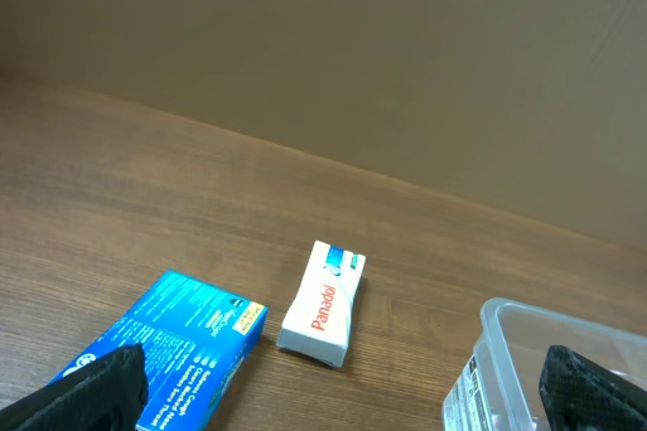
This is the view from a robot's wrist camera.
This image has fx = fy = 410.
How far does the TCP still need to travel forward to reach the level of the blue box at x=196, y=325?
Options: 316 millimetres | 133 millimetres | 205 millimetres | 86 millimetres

133 millimetres

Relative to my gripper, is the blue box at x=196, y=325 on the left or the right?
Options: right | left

left

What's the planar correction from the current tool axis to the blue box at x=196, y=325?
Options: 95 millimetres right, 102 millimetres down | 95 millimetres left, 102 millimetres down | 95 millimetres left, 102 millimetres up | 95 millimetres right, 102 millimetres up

95 millimetres left, 102 millimetres down

